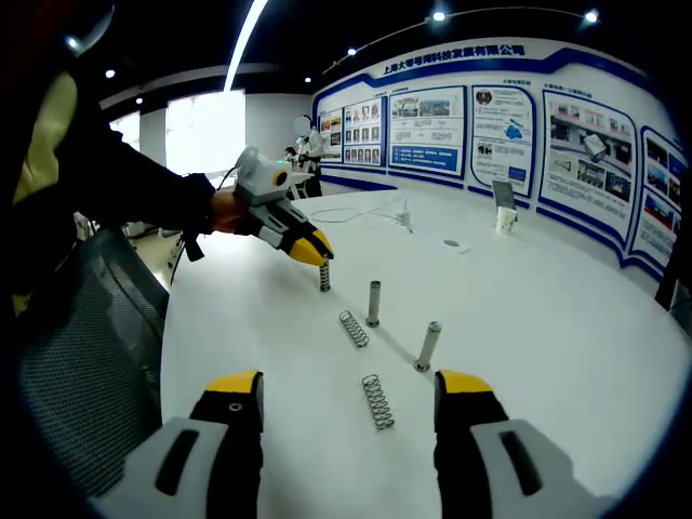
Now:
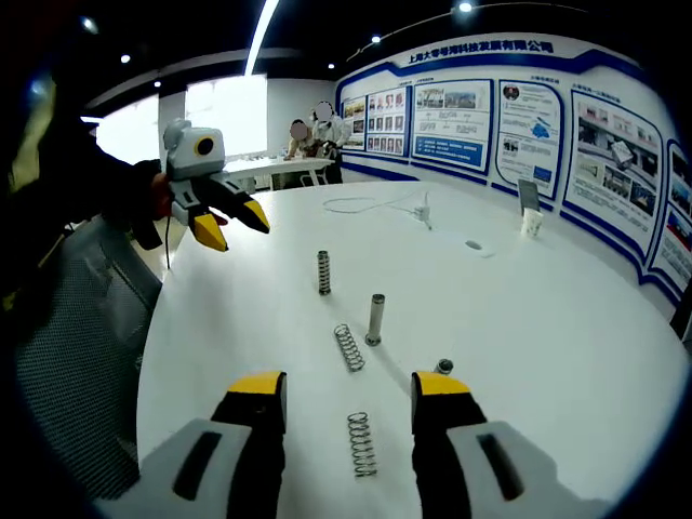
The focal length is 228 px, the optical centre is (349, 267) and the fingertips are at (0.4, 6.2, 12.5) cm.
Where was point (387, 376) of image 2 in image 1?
[391, 351]
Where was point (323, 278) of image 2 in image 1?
[324, 276]
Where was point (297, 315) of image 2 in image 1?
[303, 309]
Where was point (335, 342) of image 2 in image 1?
[341, 326]
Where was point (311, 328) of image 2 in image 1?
[318, 318]
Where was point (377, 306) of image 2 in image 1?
[375, 291]
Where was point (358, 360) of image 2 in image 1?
[363, 337]
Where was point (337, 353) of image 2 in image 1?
[344, 334]
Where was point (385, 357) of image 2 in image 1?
[386, 336]
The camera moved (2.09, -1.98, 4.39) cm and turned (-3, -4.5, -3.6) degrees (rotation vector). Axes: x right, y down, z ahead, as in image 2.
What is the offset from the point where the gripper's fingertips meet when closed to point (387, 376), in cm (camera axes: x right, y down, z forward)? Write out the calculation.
Match in image 1: (391, 351)
Lens distortion: too large to triangulate
Depth ≈ 18.6 cm
Right of the camera ≈ 3.4 cm
Down from the camera ≈ 9.8 cm
From the fingertips = (right, down, depth) − fingertips = (3.4, 9.8, 18.6) − (0.4, 6.2, 12.5) = (3.0, 3.6, 6.1) cm
If I closed now, would that point be between the fingertips? no
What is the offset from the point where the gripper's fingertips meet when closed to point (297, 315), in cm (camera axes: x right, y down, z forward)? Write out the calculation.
Match in image 1: (303, 309)
Lens distortion: small
With the camera's turn undone = (303, 309) rotated by (3, 4.5, 3.6) degrees = (320, 294)
Parallax in x = 320 − 297 = 23 px
Pixels from centre = 320 − 349 = -29 px
Depth = (focal length × move right − pixels from centre × move ahead) ÷ parallax = (228 × 2.09 − (-29) × 4.39) ÷ 23 = (476.52 − (-127.31)) ÷ 23 = 603.83 ÷ 23 = 26.3 cm
Right of the camera ≈ -6.2 cm
Down from the camera ≈ 5.7 cm
From the fingertips = (right, down, depth) − fingertips = (-6.2, 5.7, 26.3) − (0.4, 6.2, 12.5) = (-6.6, -0.5, 13.8) cm
If I closed now, would that point be between the fingertips? no
